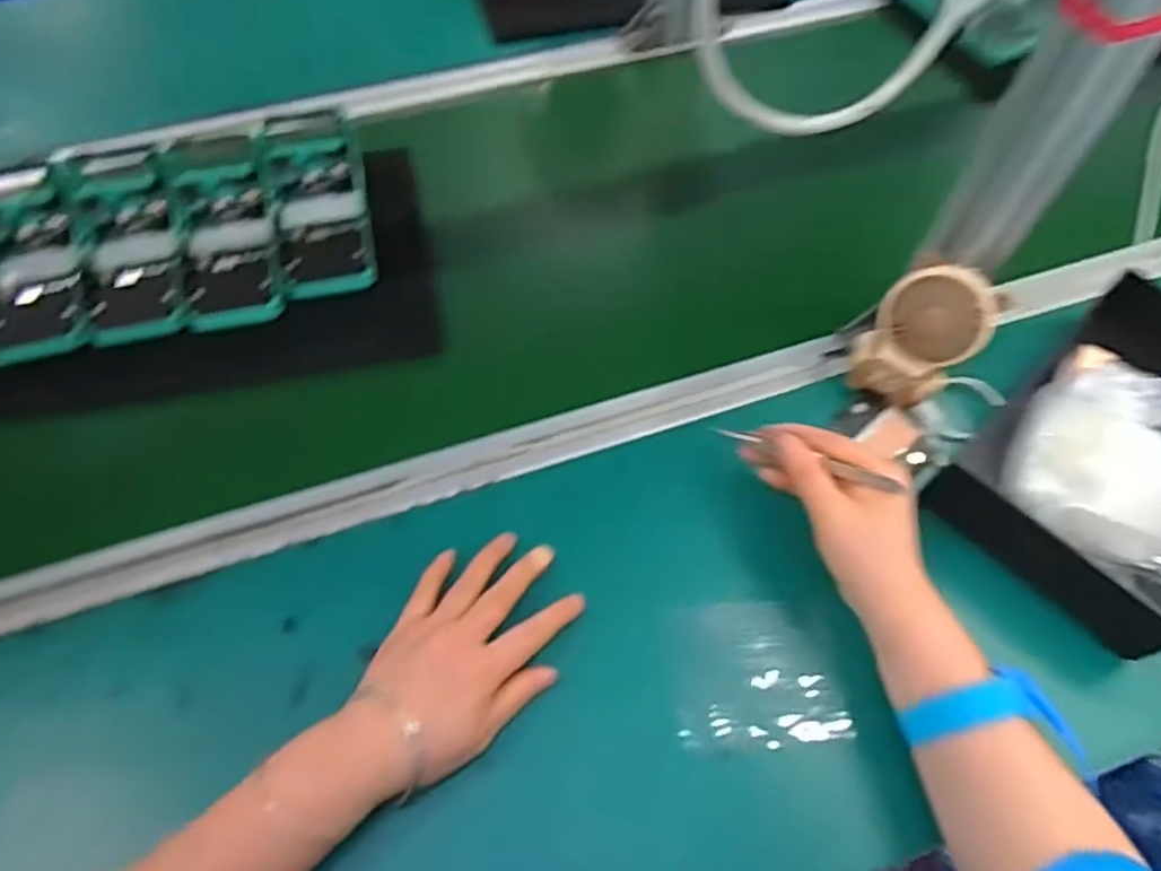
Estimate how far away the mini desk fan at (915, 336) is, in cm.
55.2
